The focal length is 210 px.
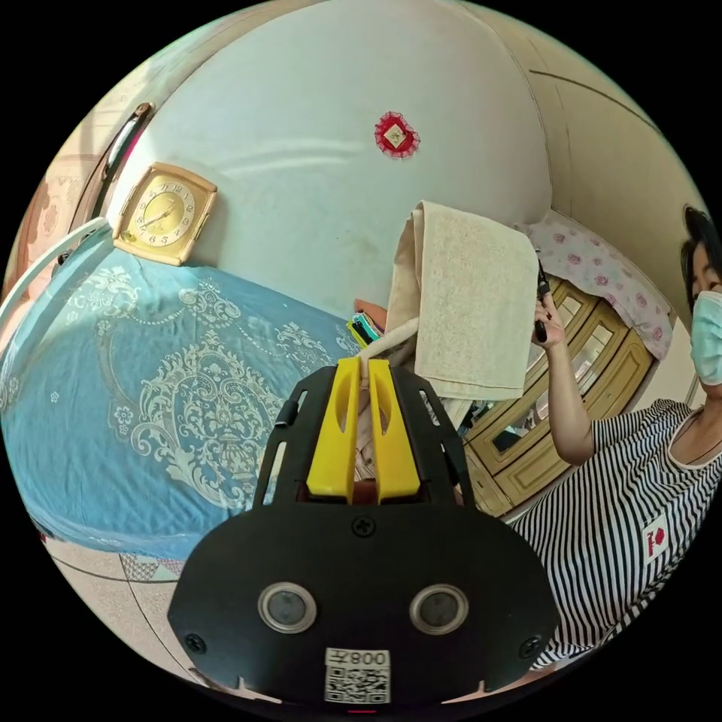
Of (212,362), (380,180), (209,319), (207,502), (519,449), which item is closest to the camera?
(207,502)

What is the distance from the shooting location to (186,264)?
30.50 inches

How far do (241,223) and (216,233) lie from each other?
5.75 inches

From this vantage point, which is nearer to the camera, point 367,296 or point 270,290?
point 270,290

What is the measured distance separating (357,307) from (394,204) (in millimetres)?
839

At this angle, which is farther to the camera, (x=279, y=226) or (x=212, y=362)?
(x=279, y=226)

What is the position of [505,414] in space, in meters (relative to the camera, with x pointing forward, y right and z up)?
(1.704, 1.319, -0.434)

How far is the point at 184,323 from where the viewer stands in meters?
0.57

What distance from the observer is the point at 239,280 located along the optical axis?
1.03 meters

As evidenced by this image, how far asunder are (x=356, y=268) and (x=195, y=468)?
1500mm

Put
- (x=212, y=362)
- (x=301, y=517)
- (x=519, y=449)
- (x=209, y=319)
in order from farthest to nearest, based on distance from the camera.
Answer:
(x=519, y=449) > (x=209, y=319) > (x=212, y=362) > (x=301, y=517)

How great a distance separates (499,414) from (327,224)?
2.10 metres

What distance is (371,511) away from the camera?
0.05 meters

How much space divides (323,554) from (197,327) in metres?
0.85

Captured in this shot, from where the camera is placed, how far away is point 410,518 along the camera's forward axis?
4.9 cm

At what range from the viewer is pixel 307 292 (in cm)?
141.2

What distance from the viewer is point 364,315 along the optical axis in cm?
161.6

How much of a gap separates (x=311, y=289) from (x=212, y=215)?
81.2 cm

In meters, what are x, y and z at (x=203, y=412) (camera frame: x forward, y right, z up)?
(0.444, -0.415, -0.113)

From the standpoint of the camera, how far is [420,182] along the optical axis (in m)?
1.12

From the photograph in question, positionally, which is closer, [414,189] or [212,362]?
[212,362]

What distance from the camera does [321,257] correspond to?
4.167ft

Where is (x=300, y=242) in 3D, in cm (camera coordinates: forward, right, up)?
(112.7, -39.4, 76.5)
